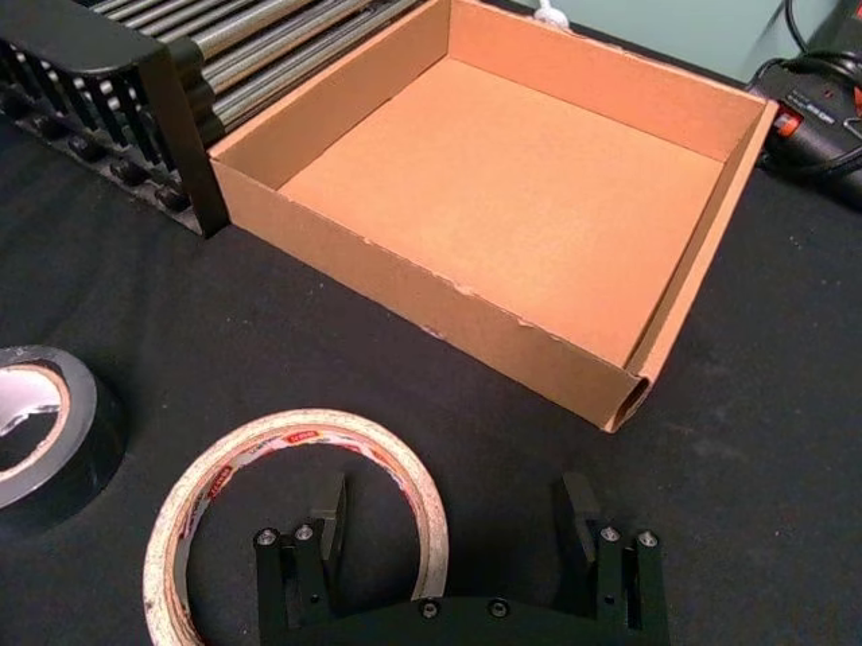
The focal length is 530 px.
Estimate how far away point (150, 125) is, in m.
0.203
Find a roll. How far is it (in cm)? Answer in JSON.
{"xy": [73, 463], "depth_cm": 16.3}
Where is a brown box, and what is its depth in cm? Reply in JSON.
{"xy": [519, 182], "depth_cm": 28.0}
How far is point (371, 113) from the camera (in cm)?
31.1
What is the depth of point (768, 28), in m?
0.335
